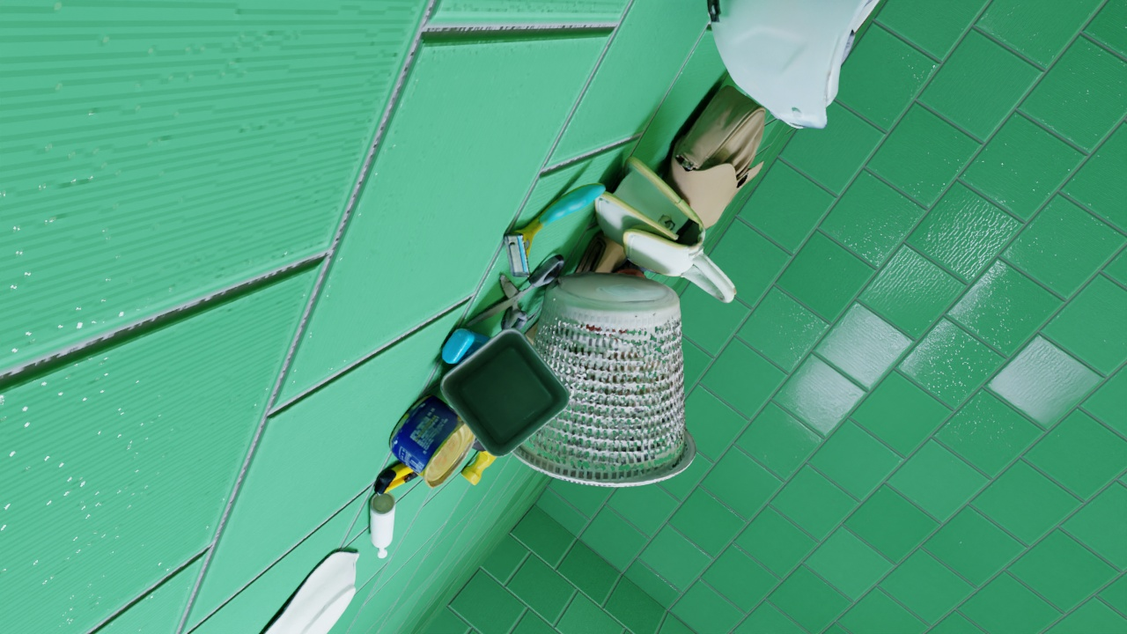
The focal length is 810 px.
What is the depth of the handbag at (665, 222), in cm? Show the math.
Edges: (605, 192), (729, 302)
Physical size across the view ~ 17.9 cm
Size in the image = sqrt((729 - 605)**2 + (302 - 192)**2) = 166 px
Distance = focal length * physical size / size in the image = 810 * 17.9 / 166 = 87.3 cm
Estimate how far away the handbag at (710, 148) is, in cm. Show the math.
Edges: (760, 105), (681, 198)
Physical size across the view ~ 16.3 cm
Size in the image = sqrt((760 - 681)**2 + (198 - 105)**2) = 122 px
Distance = focal length * physical size / size in the image = 810 * 16.3 / 122 = 108.2 cm
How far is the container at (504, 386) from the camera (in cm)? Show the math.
Edges: (466, 425), (544, 362)
Physical size across the view ~ 9.5 cm
Size in the image = sqrt((544 - 466)**2 + (425 - 362)**2) = 100 px
Distance = focal length * physical size / size in the image = 810 * 9.5 / 100 = 77.0 cm
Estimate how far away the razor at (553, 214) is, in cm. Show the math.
Edges: (598, 183), (513, 276)
Physical size across the view ~ 11.0 cm
Size in the image = sqrt((598 - 513)**2 + (276 - 183)**2) = 126 px
Distance = focal length * physical size / size in the image = 810 * 11.0 / 126 = 70.7 cm
